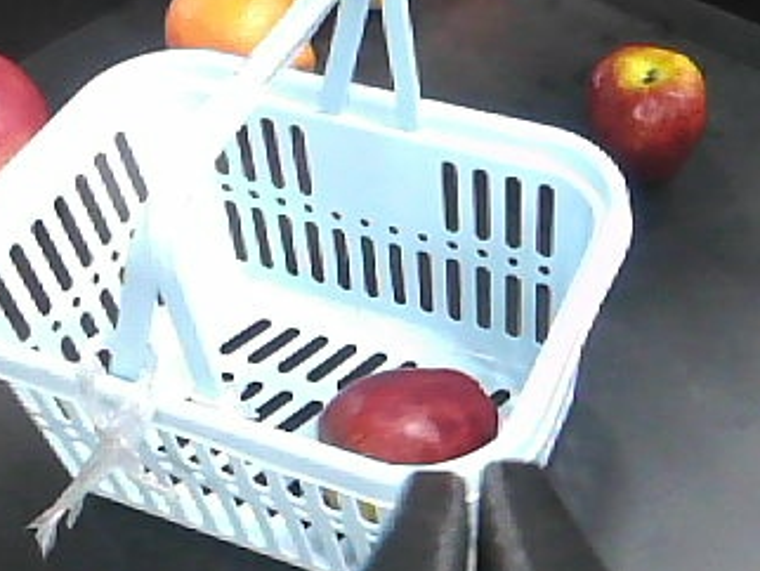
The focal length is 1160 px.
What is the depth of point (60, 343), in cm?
56.1
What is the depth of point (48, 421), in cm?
49.6
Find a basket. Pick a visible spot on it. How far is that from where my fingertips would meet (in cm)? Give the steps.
Where the fingertips would meet: at (472, 538), depth ≈ 12.0 cm
Basket: at (227, 237), depth ≈ 64.5 cm
Ahead = object depth − fingertip depth = 64.5 − 12.0 = 52.5 cm
Right of the fingertips ≈ -13.5 cm
Down from the fingertips ≈ -3.7 cm
Distance = √(ahead² + right² + down²) = √(52.5² + (-13.5)² + (-3.7)²) = 54.3 cm
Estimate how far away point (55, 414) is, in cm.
48.7
